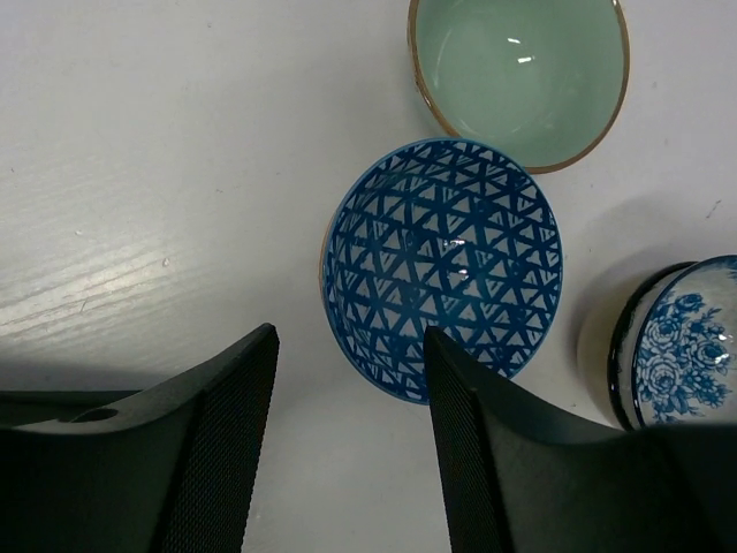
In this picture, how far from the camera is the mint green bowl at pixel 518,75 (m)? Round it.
0.26 metres
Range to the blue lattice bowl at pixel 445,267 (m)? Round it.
0.25 metres
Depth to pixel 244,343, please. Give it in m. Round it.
0.12 metres
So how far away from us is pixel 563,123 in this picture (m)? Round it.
0.24 metres
